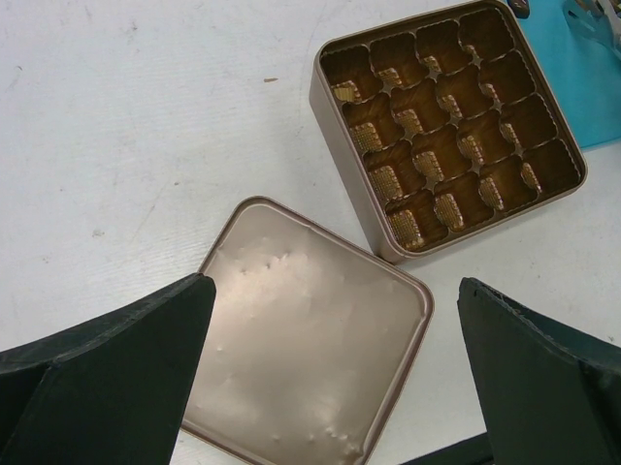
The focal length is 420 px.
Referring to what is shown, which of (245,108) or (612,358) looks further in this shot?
(245,108)

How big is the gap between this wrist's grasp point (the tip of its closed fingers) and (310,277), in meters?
0.20

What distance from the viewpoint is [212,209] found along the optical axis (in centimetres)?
35.6

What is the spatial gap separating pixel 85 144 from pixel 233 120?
0.12m

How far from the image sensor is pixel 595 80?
0.41m

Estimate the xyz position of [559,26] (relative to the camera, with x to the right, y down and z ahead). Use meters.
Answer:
(0.259, -0.215, 0.414)

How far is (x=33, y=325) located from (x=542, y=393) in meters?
0.36

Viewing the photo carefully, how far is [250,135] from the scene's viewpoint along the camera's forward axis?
37.0 centimetres

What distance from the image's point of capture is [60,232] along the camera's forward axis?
1.129ft

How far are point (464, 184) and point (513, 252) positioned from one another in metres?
0.08

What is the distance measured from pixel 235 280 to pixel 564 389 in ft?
0.96

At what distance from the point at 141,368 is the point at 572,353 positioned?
95 mm

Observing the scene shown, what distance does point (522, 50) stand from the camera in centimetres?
34.9

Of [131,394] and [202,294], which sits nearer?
[131,394]

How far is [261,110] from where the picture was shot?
0.38m

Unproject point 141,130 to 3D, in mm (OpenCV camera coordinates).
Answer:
(-140, -85, 364)

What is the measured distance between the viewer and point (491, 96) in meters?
0.36

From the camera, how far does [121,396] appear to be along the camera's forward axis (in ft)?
0.31

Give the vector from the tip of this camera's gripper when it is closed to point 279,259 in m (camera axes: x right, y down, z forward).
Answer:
(-0.033, 0.003, 0.201)

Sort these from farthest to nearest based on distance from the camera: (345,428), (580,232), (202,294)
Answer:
(580,232) > (345,428) > (202,294)

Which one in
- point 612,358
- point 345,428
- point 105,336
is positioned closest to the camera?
point 612,358

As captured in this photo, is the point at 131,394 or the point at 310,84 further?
the point at 310,84

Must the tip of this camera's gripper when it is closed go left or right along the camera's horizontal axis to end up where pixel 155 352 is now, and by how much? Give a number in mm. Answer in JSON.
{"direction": "left", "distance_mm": 48}

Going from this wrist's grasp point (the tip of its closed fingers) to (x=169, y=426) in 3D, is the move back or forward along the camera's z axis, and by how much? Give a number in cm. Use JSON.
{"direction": "back", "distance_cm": 3.1}

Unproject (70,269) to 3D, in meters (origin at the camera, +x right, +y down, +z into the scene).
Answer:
(-0.185, 0.029, 0.340)

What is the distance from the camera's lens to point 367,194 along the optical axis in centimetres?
32.3

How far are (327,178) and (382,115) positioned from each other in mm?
74
